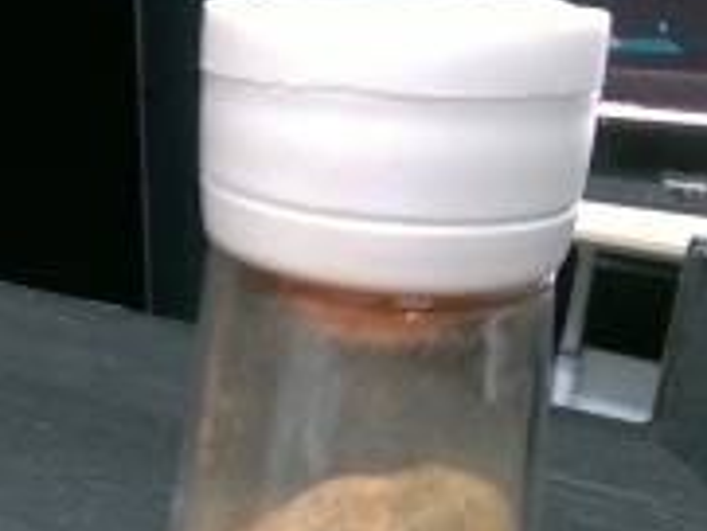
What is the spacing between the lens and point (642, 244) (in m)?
1.595

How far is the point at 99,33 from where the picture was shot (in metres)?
1.251

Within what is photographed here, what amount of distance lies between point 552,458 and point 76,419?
0.145 metres

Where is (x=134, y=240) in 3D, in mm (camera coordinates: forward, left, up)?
(1378, 362, 41)

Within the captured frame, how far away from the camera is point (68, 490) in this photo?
22.8 centimetres

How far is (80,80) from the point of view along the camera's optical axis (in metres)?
1.267

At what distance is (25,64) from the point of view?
1.238m

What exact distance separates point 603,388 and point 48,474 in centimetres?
186.3

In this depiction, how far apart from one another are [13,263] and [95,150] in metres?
0.239

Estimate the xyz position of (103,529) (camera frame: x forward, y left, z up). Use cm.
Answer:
(21.5, 6.4, -6.8)

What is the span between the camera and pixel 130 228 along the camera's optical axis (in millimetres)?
1369

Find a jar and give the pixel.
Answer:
(404, 142)

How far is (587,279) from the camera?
2.031 metres

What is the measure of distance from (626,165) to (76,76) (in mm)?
1396

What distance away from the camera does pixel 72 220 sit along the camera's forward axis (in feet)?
4.396
